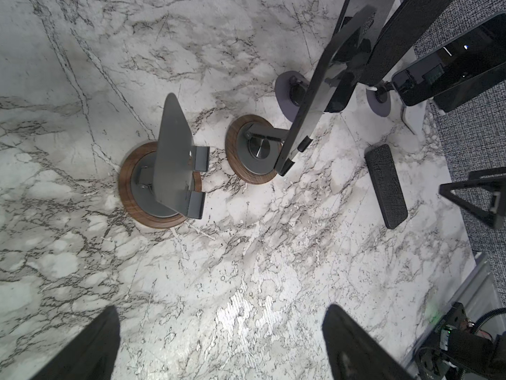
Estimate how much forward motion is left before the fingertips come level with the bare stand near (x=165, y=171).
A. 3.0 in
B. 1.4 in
A
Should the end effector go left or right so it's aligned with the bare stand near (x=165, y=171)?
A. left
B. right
A
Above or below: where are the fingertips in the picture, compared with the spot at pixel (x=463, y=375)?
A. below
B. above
B
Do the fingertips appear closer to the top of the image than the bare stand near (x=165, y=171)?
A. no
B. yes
A
